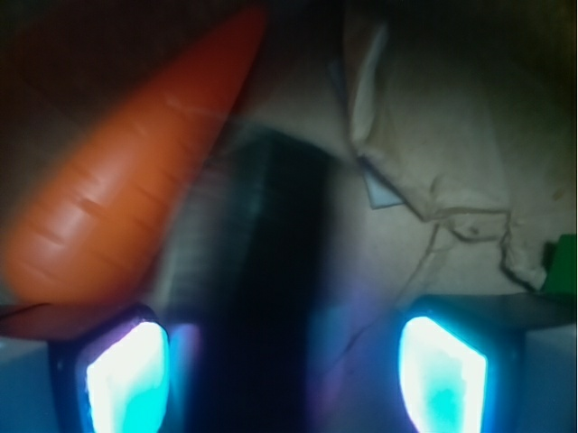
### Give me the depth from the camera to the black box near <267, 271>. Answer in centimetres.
approx. 8.1 centimetres

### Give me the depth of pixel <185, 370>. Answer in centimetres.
approx. 7.7 centimetres

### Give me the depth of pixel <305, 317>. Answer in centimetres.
approx. 7.9 centimetres

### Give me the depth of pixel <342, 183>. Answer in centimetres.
approx. 8.1 centimetres

